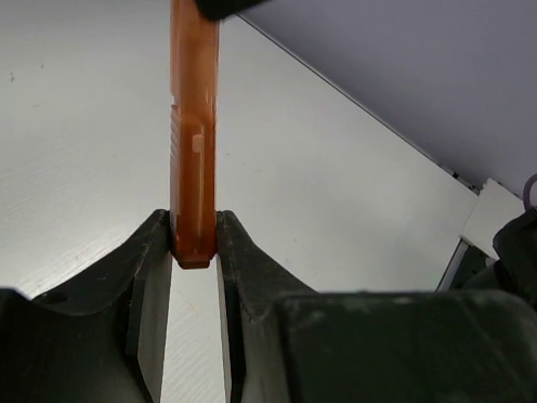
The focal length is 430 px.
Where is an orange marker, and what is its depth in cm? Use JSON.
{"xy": [194, 35], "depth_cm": 10.9}
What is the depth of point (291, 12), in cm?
77.8
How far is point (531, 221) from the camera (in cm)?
39.0
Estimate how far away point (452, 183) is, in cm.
64.2
